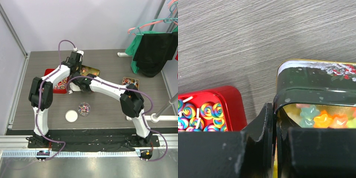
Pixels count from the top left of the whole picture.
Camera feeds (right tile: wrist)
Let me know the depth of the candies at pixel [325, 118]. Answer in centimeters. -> ~16.4 centimeters
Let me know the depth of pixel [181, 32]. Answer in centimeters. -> ~24.1 centimeters
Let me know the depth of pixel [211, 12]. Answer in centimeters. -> ~22.8 centimeters
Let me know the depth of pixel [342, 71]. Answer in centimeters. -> ~12.8 centimeters
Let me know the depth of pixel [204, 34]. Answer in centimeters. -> ~23.4 centimeters
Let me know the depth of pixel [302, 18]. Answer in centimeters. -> ~20.5 centimeters
